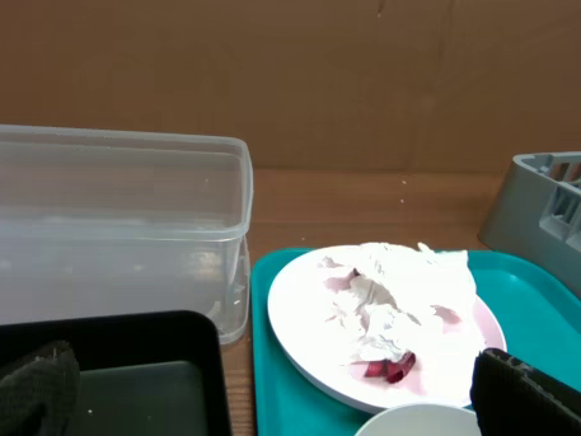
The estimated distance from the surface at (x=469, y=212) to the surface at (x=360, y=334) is 31.8 centimetres.
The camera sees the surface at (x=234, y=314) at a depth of 33.6 centimetres.
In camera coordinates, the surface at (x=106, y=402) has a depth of 26.1 centimetres.
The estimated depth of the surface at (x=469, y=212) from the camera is 56.0 centimetres.
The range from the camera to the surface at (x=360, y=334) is 32.1 centimetres.
